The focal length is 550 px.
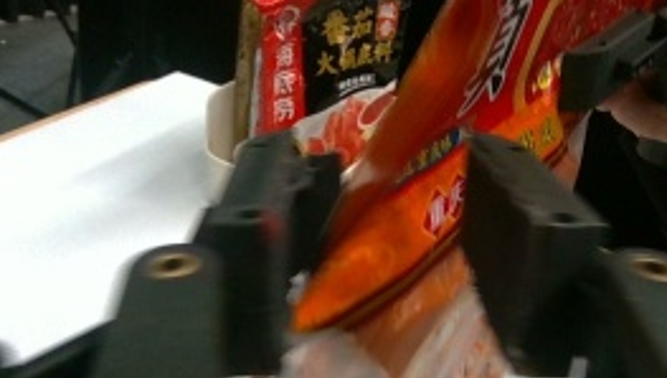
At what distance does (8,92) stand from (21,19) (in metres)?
0.781

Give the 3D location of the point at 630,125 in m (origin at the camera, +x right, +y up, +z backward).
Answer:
(0.140, 0.030, -0.259)

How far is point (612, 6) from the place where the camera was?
0.585 feet

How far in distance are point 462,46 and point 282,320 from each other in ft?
0.228

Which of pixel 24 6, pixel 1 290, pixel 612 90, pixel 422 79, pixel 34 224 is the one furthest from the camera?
pixel 24 6

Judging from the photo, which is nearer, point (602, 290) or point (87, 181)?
point (602, 290)

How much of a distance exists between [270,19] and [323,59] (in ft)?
0.210

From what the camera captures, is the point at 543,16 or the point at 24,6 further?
the point at 24,6

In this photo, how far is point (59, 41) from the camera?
7.270 feet

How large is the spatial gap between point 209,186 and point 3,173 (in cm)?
16.2

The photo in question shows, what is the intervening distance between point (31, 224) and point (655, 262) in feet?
1.357

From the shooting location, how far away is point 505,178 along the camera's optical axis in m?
0.087

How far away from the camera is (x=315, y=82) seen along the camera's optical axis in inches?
16.20

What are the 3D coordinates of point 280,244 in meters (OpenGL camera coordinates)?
(-0.008, -0.008, -0.083)

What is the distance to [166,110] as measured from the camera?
0.582m

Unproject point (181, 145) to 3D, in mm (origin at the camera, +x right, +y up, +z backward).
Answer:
(-146, 42, -527)

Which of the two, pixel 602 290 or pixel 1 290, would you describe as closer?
pixel 602 290

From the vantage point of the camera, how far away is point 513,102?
15.6 cm

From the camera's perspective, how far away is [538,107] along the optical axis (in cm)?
16.9

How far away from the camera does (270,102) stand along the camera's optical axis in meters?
0.397

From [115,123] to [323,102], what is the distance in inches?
9.34

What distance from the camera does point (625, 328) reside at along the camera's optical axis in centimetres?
6.3

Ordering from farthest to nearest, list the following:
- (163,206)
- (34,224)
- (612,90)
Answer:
(163,206), (34,224), (612,90)
